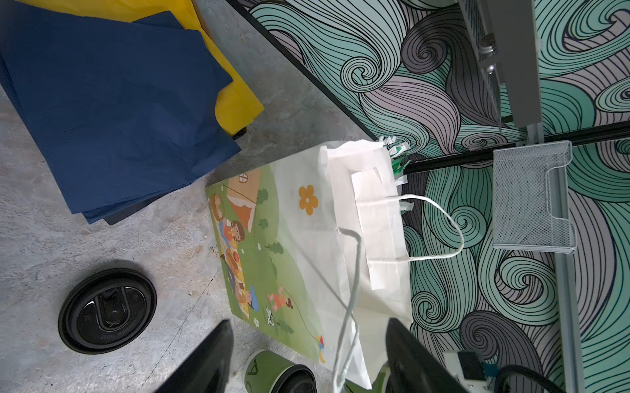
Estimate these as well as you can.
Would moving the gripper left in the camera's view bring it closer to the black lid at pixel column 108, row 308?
Yes
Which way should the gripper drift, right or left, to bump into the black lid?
Left
